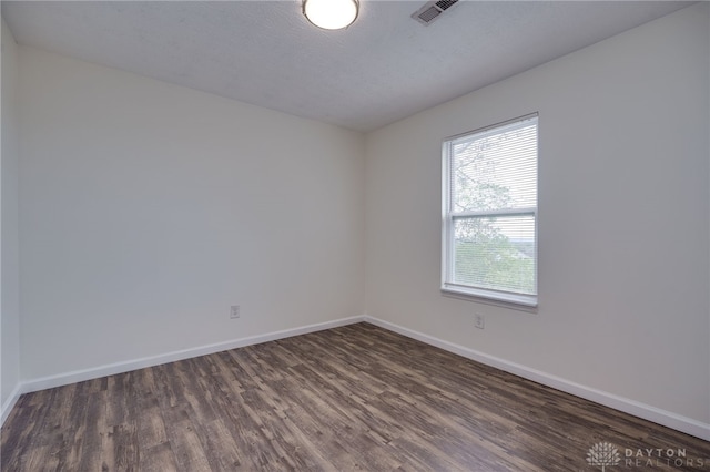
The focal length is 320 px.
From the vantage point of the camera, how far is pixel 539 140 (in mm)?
2633

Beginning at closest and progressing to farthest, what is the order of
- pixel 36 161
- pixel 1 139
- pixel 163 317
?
pixel 1 139 < pixel 36 161 < pixel 163 317

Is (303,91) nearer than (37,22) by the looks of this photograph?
No

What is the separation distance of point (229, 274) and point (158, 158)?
128cm

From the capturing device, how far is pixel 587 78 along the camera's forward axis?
7.76 feet

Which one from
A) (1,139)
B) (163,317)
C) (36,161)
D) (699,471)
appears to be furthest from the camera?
(163,317)

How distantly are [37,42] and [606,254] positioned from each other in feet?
14.6

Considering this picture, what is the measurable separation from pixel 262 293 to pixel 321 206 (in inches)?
50.5

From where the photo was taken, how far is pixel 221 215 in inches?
129

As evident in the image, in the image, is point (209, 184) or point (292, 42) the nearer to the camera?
point (292, 42)

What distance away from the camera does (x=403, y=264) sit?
12.8ft

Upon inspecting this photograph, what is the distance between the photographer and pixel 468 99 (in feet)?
10.3

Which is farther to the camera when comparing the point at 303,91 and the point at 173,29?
the point at 303,91

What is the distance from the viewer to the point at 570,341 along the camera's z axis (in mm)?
2439

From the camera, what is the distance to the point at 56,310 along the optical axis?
98.4 inches

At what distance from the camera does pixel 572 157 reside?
2.44 metres

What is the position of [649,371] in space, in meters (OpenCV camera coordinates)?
(1.93, 0.89, 2.08)

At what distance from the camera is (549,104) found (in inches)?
101

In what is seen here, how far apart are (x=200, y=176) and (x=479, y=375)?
3.20 metres

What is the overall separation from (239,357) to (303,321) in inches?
36.5

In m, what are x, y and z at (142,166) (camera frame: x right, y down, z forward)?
(-1.91, -0.62, 2.86)

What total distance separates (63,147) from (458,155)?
351 cm

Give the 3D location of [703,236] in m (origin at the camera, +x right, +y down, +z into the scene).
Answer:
(2.08, 0.00, 1.89)
